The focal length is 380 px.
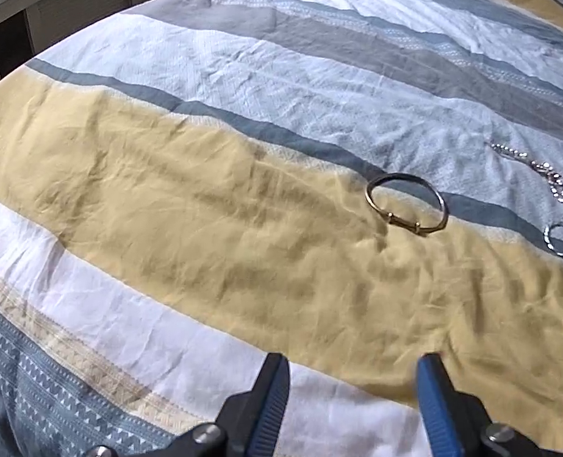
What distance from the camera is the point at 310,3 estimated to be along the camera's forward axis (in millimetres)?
653

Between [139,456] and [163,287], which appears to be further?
[163,287]

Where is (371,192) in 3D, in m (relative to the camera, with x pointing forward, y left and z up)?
(0.299, -0.073, 0.030)

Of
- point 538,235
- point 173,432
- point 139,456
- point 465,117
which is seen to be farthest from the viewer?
point 465,117

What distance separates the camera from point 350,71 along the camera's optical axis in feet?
1.44

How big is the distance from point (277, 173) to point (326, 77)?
19.0 cm

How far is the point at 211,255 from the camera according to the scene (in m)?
0.26

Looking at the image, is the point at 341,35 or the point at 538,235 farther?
the point at 341,35

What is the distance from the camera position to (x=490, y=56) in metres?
0.55

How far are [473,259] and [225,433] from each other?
23.9 cm

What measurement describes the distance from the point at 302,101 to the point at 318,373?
0.923 feet

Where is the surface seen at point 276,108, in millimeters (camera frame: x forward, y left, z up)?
(368, 9, 121)

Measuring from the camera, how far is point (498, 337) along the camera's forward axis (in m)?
0.21

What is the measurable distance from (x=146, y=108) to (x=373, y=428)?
0.36 meters

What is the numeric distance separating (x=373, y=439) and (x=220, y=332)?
4.27 inches

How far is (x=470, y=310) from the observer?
0.22 metres

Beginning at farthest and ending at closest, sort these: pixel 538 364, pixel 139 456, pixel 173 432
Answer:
1. pixel 538 364
2. pixel 173 432
3. pixel 139 456

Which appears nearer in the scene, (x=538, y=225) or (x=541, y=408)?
(x=541, y=408)

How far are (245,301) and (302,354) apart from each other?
0.164 feet

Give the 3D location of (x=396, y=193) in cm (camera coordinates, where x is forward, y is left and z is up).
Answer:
(29.9, -9.4, 3.0)

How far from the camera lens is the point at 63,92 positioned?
0.40 metres

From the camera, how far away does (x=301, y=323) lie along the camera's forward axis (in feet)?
0.74

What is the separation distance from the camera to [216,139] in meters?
0.33
